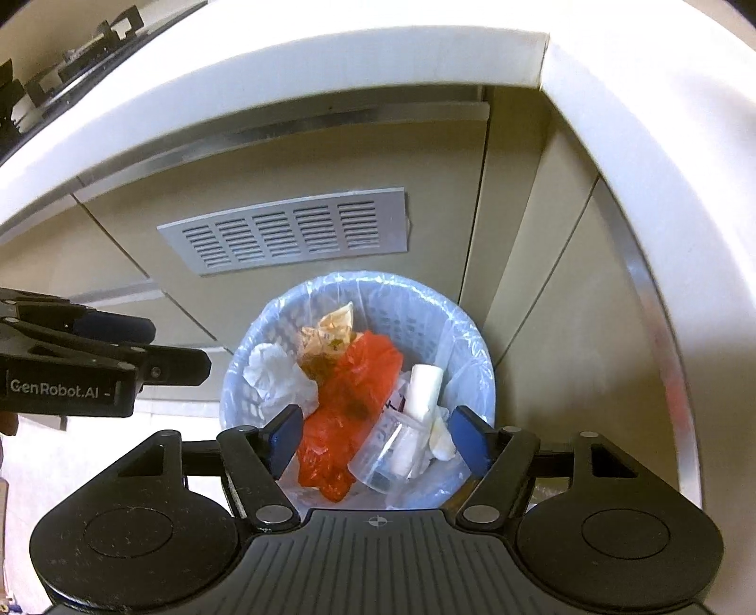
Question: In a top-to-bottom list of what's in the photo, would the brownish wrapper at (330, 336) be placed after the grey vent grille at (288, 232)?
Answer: yes

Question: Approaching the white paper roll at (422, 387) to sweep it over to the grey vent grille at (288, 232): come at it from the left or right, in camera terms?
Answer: right

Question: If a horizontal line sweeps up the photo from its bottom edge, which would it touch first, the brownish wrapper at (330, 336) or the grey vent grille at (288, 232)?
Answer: the brownish wrapper

